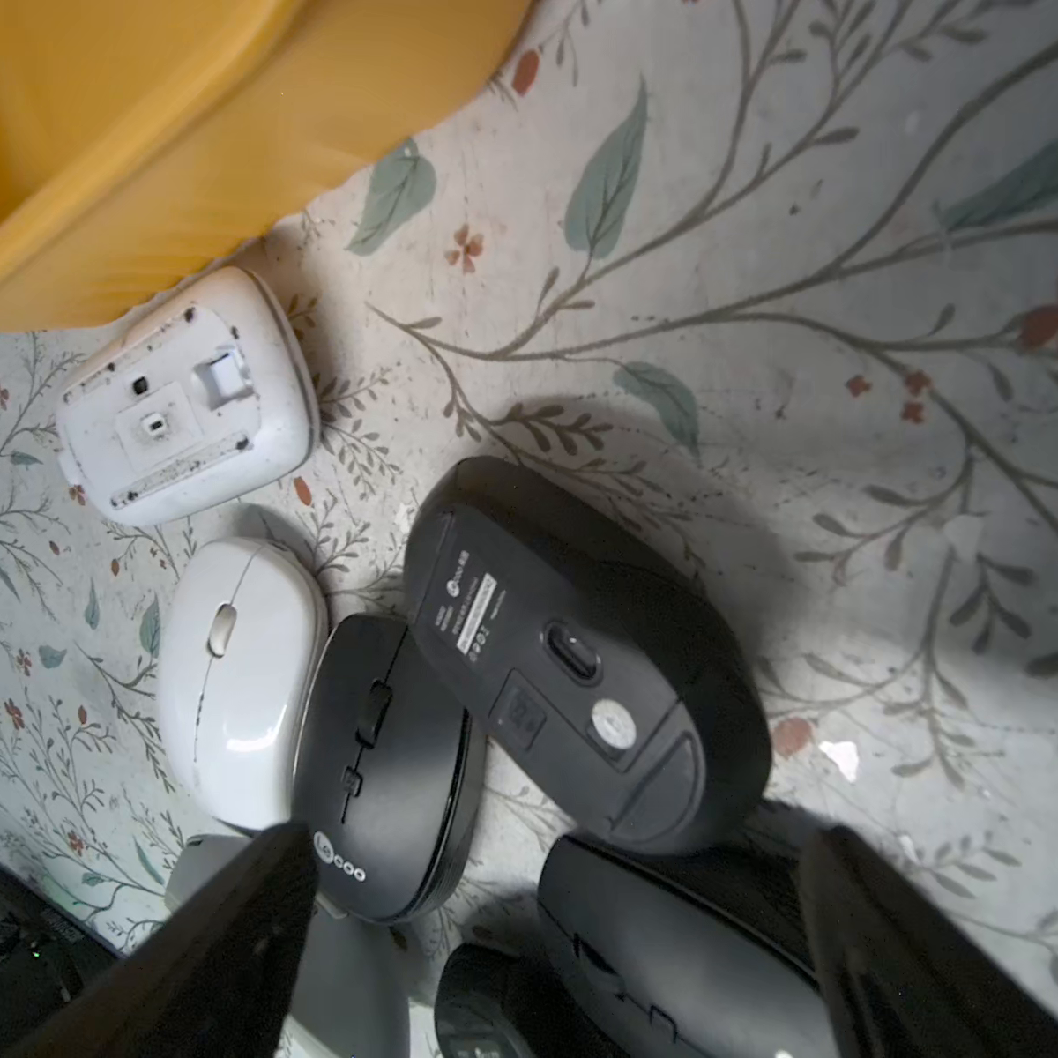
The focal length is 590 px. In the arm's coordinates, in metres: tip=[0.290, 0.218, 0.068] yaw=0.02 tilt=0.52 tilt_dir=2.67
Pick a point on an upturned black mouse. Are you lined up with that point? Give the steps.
Upturned black mouse: pixel (568, 659)
Going straight down, the gripper lands at: (634, 752)
Offset right in the image ≈ -0.017 m
Offset up in the image ≈ 0.014 m
Image right, in the arm's axes = (cos(yaw), sin(yaw)) = (cos(0.02), sin(0.02)) = (1.000, 0.020)
Image up, in the arm's axes = (-sin(yaw), cos(yaw)) = (-0.020, 1.000)
Move = offset right * image right + offset up * image up = -0.017 * (1.000, 0.020) + 0.014 * (-0.020, 1.000) = (-0.017, 0.014) m
New position = tip + move = (0.290, 0.218) + (-0.017, 0.014) = (0.273, 0.232) m
Length of the move = sqrt((-0.017)^2 + 0.014^2) = 0.022 m
Lined up (within 0.02 m)? 0.022 >= 0.02, so no
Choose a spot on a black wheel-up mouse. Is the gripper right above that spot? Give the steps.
Black wheel-up mouse: pixel (383, 761)
Going straight down, the gripper lands at: (634, 752)
Offset right in the image ≈ -0.078 m
Offset up in the image ≈ -0.030 m
Image right, in the arm's axes = (cos(yaw), sin(yaw)) = (cos(0.02), sin(0.02)) = (1.000, 0.020)
Image up, in the arm's axes = (-sin(yaw), cos(yaw)) = (-0.020, 1.000)
Move = offset right * image right + offset up * image up = -0.078 * (1.000, 0.020) + (-0.030) * (-0.020, 1.000) = (-0.077, -0.032) m
New position = tip + move = (0.290, 0.218) + (-0.077, -0.032) = (0.213, 0.186) m
Length of the move = sqrt((-0.077)^2 + (-0.032)^2) = 0.083 m
Lined up (within 0.02 m)? 0.083 >= 0.02, so no
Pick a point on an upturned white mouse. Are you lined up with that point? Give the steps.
Upturned white mouse: pixel (182, 402)
Going straight down, the gripper lands at: (634, 752)
Offset right in the image ≈ -0.145 m
Offset up in the image ≈ 0.062 m
Image right, in the arm's axes = (cos(yaw), sin(yaw)) = (cos(0.02), sin(0.02)) = (1.000, 0.020)
Image up, in the arm's axes = (-sin(yaw), cos(yaw)) = (-0.020, 1.000)
Move = offset right * image right + offset up * image up = -0.145 * (1.000, 0.020) + 0.062 * (-0.020, 1.000) = (-0.146, 0.059) m
New position = tip + move = (0.290, 0.218) + (-0.146, 0.059) = (0.144, 0.277) m
Length of the move = sqrt((-0.146)^2 + 0.059^2) = 0.157 m
Lined up (within 0.02 m)? 0.157 >= 0.02, so no
